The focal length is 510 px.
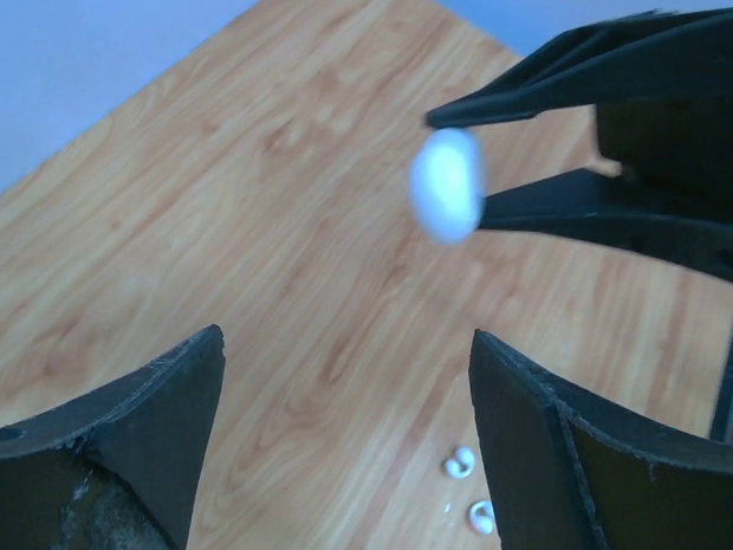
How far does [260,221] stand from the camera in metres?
0.514

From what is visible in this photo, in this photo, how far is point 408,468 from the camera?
445 millimetres

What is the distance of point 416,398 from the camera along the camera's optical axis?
1.561 feet

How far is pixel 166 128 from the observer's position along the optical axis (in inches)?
20.98

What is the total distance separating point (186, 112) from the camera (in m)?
0.547

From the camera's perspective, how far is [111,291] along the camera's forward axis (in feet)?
1.461

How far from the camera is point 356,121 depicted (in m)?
0.603

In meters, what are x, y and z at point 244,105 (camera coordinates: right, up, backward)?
(-0.138, 0.190, -0.571)

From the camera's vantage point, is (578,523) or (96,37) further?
(96,37)

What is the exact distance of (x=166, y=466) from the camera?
101mm

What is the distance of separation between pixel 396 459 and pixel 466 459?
0.204 ft

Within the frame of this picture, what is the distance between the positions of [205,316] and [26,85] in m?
0.243

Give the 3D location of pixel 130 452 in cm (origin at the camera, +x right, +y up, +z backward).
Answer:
(-4.0, -3.0, -8.5)

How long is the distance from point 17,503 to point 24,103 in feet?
1.573

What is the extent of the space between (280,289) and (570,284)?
32.3cm

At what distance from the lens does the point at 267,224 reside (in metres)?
0.514

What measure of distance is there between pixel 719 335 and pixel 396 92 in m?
0.478

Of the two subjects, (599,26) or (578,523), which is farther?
(599,26)

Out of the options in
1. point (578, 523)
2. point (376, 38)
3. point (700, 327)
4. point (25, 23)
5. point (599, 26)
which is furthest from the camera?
point (376, 38)

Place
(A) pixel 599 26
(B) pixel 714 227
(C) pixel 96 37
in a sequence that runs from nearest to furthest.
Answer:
1. (B) pixel 714 227
2. (A) pixel 599 26
3. (C) pixel 96 37

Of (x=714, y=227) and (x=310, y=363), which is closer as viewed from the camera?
(x=714, y=227)

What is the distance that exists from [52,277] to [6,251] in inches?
1.87

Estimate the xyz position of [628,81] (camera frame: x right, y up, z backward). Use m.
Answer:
(0.088, 0.065, -0.175)
